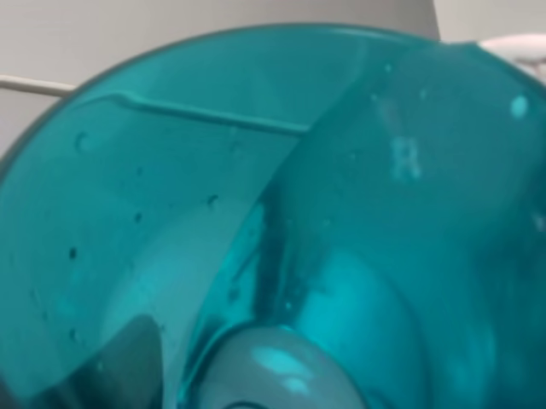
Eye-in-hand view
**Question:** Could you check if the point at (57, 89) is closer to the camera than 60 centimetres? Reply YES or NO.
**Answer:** YES.

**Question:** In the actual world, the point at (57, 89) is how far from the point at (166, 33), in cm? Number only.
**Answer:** 7.5

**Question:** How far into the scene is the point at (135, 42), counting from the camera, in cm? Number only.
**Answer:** 30.0

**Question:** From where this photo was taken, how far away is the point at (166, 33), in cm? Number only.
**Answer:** 31.2

